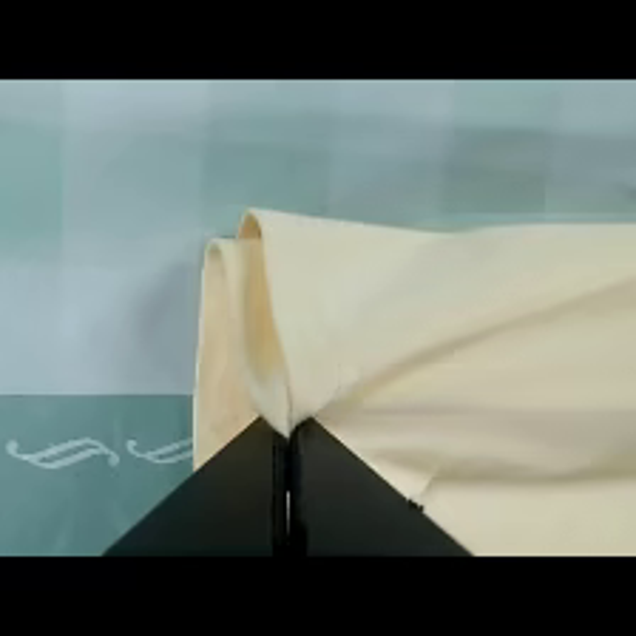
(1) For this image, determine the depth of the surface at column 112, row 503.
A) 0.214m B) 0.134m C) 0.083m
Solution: A) 0.214m
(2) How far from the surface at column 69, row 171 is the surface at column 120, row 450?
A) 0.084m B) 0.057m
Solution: A) 0.084m
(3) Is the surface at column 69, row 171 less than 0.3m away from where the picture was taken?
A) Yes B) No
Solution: A) Yes
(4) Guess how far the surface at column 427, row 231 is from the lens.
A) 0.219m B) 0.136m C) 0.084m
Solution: A) 0.219m
